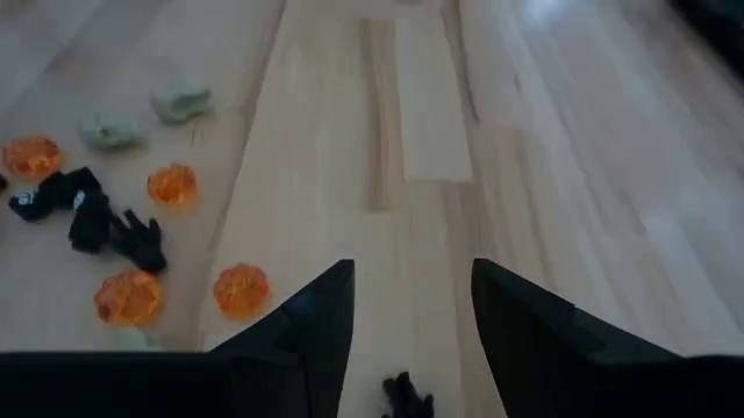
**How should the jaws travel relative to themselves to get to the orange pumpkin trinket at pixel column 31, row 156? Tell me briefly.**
Estimate: 18.5 cm left, 1.4 cm up and 9.5 cm forward.

